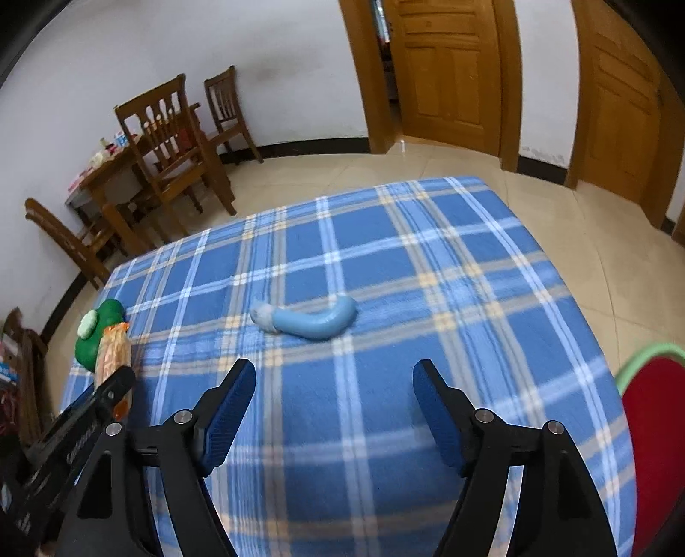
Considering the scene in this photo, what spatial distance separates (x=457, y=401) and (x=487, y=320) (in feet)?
0.31

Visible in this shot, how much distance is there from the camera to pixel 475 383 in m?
0.13

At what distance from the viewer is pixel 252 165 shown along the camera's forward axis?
2056mm

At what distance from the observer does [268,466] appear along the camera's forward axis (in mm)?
126

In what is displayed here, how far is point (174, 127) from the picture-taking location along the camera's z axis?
93.5cm

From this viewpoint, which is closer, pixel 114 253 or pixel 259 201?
pixel 259 201

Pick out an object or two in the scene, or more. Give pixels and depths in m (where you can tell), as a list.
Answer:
- light blue curved tube [306, 319]: 0.168 m
- box [96, 334]
- packet [111, 355]

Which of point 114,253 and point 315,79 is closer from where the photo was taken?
point 315,79

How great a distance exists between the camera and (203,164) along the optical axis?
120.3 centimetres

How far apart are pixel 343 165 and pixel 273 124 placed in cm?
74.6

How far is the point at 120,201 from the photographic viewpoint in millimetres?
1782

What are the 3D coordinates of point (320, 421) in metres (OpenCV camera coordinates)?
(-0.009, 0.073, 0.139)

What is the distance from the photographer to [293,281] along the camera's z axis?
0.705 ft

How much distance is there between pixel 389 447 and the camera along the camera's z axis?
0.12 m

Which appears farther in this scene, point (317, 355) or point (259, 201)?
point (259, 201)

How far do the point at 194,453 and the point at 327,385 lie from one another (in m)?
0.10

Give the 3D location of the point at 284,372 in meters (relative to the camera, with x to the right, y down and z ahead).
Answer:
(-0.033, 0.051, 0.164)

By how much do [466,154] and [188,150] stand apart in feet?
5.61
